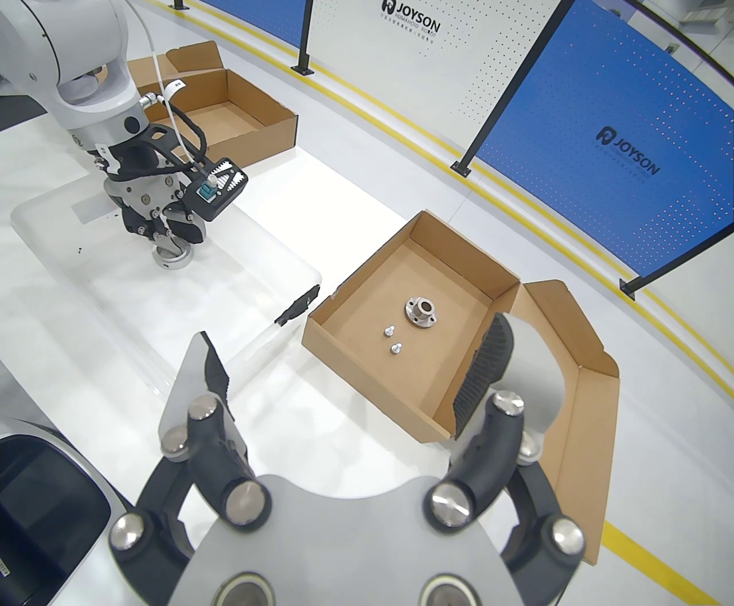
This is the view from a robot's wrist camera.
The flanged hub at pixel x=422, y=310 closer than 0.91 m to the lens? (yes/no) yes
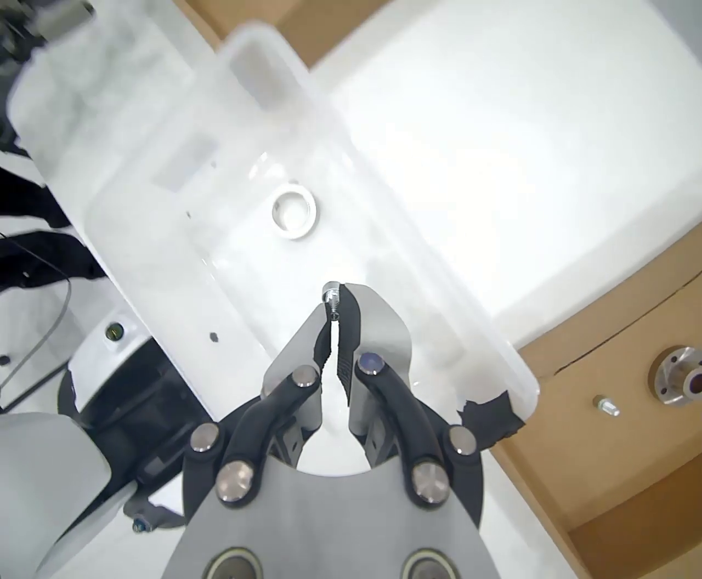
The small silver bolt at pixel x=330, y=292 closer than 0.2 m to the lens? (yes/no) yes
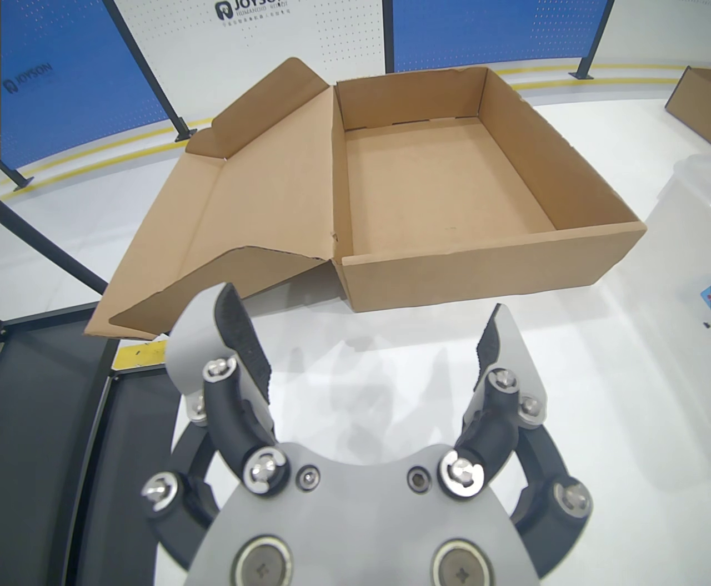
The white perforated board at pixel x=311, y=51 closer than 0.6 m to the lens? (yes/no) no
